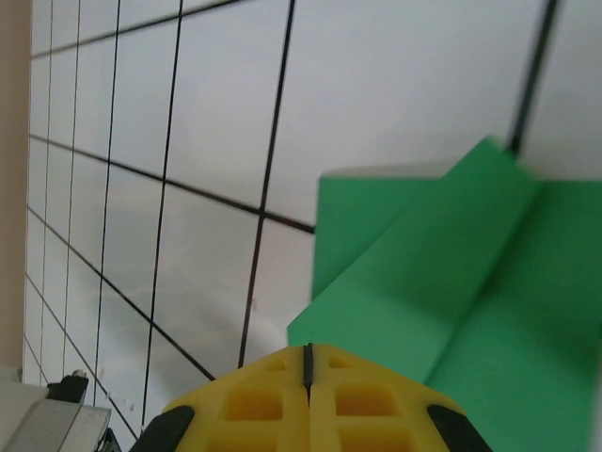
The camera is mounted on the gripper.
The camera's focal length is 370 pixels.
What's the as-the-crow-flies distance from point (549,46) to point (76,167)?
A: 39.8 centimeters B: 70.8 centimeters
A
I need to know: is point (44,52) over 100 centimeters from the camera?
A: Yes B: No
B
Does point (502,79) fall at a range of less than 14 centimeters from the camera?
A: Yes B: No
A
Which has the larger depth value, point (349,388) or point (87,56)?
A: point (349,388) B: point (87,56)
B
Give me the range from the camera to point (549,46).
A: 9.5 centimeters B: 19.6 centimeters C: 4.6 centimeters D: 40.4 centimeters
A
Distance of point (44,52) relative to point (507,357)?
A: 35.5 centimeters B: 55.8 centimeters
B
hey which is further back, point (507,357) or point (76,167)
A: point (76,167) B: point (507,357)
A
